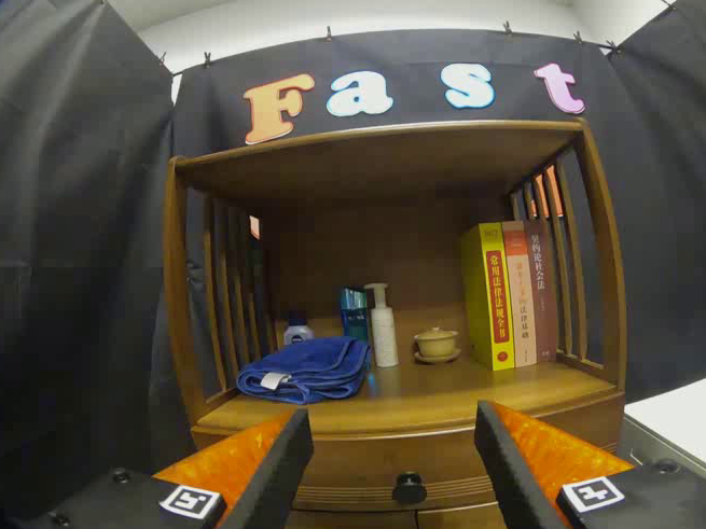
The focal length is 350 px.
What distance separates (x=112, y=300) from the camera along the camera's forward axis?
826mm

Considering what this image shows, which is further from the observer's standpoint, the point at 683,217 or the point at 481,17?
the point at 481,17

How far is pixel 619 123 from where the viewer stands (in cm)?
104.8

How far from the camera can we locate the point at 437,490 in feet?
1.094

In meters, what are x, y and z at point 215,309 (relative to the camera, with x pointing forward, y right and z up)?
(0.530, -0.222, -0.081)

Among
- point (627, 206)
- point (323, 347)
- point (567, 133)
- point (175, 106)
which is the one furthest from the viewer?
point (175, 106)

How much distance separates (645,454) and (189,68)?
224.4cm

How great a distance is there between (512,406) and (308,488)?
0.287m

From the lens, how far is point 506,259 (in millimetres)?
563

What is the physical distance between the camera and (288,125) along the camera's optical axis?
4.083ft

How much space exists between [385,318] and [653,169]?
51.14 inches

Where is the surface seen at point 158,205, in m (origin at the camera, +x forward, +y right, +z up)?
(1.117, -0.701, 0.244)

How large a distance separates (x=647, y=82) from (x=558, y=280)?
1476 millimetres

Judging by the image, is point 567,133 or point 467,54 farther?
point 467,54

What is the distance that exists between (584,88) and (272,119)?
4.379 ft

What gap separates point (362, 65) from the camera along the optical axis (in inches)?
48.93

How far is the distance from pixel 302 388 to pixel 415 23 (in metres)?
1.768

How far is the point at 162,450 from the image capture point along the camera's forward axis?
77.8 centimetres

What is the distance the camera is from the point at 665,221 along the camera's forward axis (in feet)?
3.114

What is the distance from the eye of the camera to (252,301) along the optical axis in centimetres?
68.6

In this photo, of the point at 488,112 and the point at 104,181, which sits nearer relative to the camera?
the point at 104,181

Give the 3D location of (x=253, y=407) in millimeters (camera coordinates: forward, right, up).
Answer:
(467, -151, -239)

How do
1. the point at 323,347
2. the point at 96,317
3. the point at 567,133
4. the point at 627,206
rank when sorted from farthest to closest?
the point at 627,206 → the point at 96,317 → the point at 323,347 → the point at 567,133
